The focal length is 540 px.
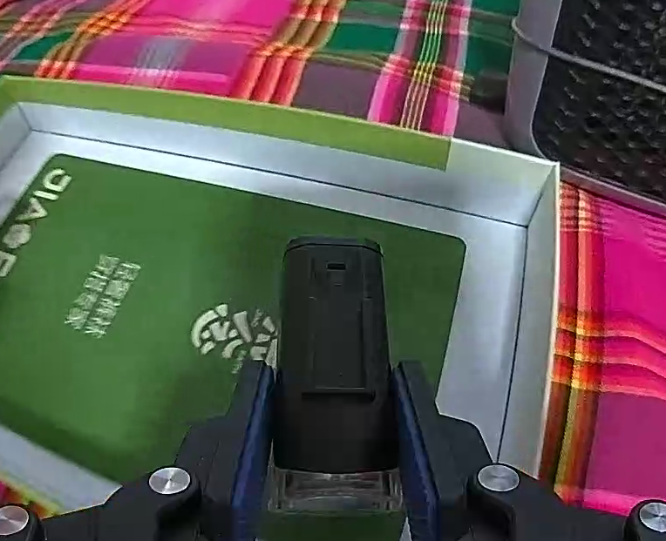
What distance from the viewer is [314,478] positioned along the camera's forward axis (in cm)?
10.2

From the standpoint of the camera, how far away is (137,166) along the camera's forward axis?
0.696 ft

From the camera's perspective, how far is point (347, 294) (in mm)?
124

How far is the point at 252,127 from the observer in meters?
0.19

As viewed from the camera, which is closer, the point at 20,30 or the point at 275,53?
the point at 275,53

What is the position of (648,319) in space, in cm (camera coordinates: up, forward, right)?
(-1.9, 17.1, 11.4)

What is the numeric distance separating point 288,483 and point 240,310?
8.0 centimetres

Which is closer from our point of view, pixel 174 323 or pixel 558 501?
pixel 558 501

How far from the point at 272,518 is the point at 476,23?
10.89 inches

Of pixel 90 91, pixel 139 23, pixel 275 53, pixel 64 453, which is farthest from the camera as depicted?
pixel 139 23

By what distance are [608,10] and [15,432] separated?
9.30 inches

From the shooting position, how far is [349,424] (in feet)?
0.34

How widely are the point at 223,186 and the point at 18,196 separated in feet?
0.32

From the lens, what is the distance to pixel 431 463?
0.08 m

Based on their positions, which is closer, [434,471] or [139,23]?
[434,471]

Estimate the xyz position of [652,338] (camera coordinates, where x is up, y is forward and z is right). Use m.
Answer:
(-0.026, 0.166, 0.114)

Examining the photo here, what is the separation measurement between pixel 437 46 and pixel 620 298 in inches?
6.55

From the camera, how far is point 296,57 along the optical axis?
0.24m

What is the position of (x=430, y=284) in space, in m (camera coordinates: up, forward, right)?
(-0.005, 0.180, 0.033)

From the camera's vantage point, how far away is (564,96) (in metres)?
0.17

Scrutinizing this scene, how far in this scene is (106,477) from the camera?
5.64 inches

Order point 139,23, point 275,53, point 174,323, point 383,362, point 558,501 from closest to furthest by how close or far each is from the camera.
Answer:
point 558,501 → point 383,362 → point 174,323 → point 275,53 → point 139,23

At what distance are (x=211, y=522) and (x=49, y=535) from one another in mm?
26
